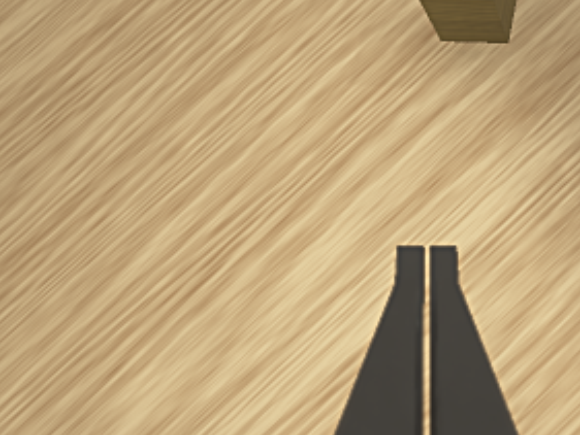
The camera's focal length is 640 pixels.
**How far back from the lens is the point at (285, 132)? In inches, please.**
12.5 in

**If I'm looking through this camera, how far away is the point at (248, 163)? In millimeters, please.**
323 mm

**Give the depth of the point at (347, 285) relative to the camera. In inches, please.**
11.0 in

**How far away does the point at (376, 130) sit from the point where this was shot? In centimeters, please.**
29.4 cm

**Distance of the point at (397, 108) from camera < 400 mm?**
yep

